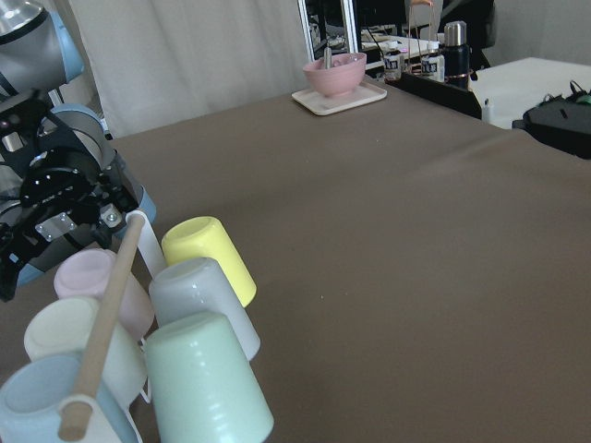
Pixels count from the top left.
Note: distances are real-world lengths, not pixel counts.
Query: What distance is there between point column 431, row 52 and point column 167, row 183?
Result: 797 millimeters
Query: Where along the depth axis is point column 301, row 348, counting from the camera?
Result: 457 millimeters
Query: Find the distance between point column 167, row 183 and the camera.
Result: 970 millimeters
Query: When you look at this photo, can you tell me which of the two, point column 172, row 303 or point column 92, row 365, is positioned farther away from the camera that took it?
Result: point column 172, row 303
Query: Please report the distance between the lens and point column 431, row 52.
Result: 1182 millimeters
Query: Compared with point column 480, row 140, is point column 276, row 33 farther from the camera? (yes/no)
Result: yes
